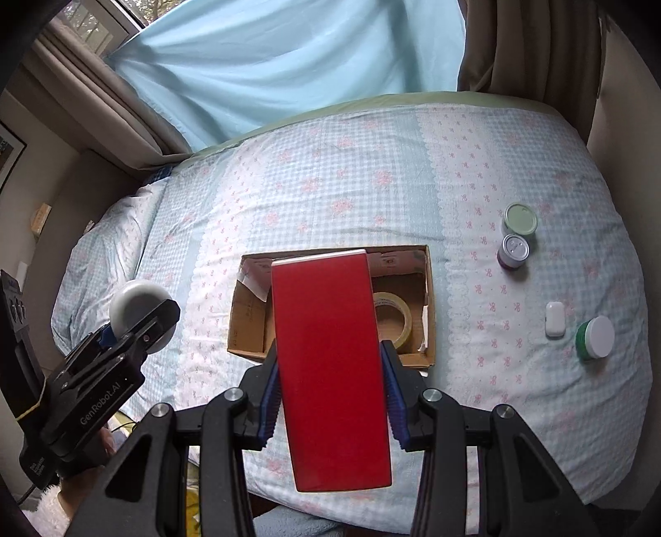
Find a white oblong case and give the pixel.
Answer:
(555,319)

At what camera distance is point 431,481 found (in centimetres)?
4.2

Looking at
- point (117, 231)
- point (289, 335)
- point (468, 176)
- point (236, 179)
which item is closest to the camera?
point (289, 335)

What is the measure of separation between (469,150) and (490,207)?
159mm

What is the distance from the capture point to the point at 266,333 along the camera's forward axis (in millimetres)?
481

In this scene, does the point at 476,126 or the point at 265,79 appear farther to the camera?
the point at 265,79

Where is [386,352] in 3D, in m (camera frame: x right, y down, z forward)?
(0.023, 0.029, 0.101)

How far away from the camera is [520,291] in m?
0.35

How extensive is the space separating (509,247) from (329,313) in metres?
0.39

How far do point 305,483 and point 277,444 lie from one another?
390mm

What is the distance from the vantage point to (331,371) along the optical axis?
0.09 metres

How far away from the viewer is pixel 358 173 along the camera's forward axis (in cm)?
53.1

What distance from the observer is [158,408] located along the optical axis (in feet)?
0.20

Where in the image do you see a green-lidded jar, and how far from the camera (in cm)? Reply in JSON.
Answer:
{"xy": [520, 218], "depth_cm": 34.3}

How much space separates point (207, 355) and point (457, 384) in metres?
0.51

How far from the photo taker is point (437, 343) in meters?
0.38

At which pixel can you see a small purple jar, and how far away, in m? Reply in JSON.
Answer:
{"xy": [514, 249], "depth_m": 0.338}

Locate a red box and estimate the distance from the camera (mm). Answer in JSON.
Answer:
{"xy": [331, 363], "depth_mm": 91}

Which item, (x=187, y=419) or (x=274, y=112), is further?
(x=274, y=112)

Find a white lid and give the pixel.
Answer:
(597, 337)

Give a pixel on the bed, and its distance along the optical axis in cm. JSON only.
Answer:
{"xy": [371, 174], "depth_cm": 51.9}

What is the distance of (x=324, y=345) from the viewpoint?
0.09m

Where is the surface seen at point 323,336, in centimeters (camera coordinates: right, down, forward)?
(-0.3, 2.0, 9.3)
